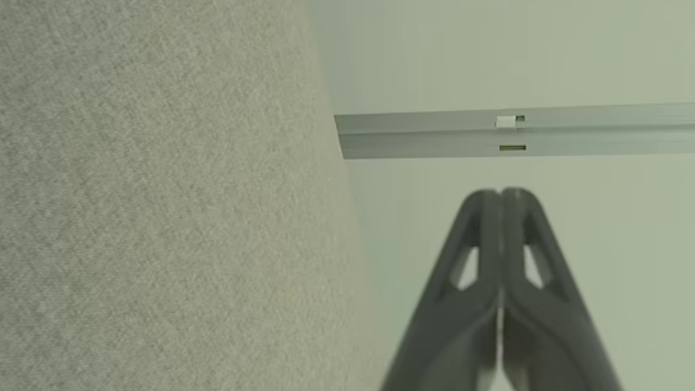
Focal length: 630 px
Query: From where this photo was taken, how far away is the surface at column 225, row 234 (inches)?
Result: 12.0
Query: Distance of the surface at column 27, row 59 from the lens (inches)?
Result: 7.9
Query: How far away from the viewer does the surface at column 635, row 265 sit (inches)?
Result: 31.3
Query: Is the distance from the camera to the surface at column 286, row 285 smaller than the distance from the camera to the surface at column 689, row 168?
Result: Yes.
